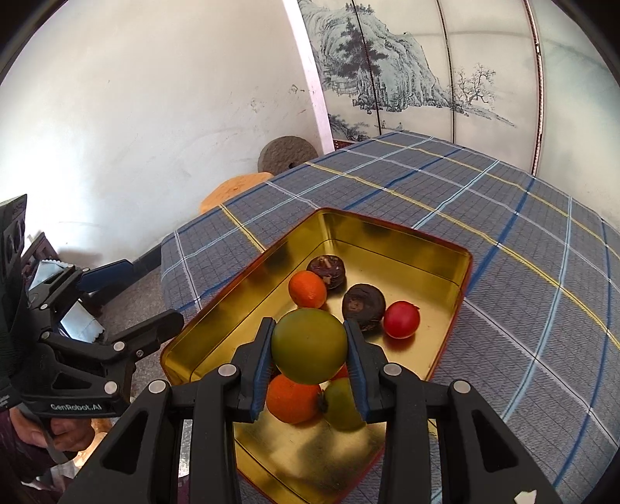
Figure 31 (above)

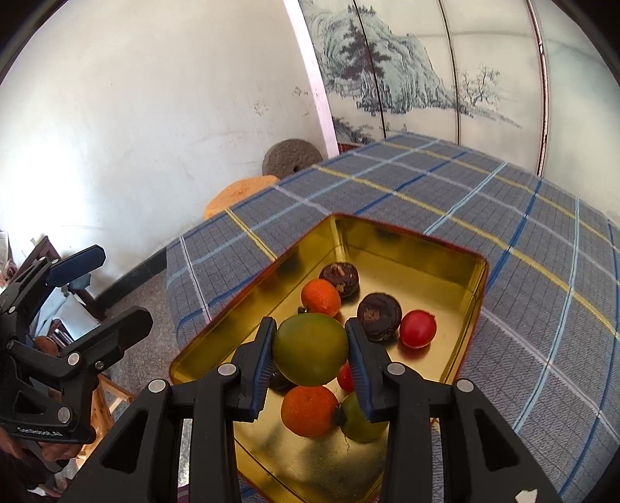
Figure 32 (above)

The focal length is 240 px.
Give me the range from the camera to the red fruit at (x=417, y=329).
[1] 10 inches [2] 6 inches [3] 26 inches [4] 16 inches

2

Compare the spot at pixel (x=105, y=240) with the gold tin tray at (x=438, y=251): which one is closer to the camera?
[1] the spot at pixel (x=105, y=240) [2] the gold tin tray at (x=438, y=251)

2

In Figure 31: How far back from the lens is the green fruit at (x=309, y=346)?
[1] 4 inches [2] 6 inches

1

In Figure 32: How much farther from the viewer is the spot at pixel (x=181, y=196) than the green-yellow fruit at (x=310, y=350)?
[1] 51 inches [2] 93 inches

1

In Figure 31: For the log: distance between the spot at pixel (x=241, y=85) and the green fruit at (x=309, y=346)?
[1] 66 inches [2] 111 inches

1

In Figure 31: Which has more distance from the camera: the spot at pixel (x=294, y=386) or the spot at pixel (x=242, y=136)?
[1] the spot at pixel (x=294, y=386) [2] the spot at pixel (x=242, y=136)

2

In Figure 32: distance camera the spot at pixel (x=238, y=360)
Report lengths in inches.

3 inches

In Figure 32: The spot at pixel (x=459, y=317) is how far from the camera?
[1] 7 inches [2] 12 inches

1

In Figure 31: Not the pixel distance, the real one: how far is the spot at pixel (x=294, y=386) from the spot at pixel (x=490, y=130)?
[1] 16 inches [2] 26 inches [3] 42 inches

3

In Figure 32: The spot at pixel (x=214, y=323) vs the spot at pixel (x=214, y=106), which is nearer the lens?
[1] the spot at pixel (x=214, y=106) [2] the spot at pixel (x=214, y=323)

2

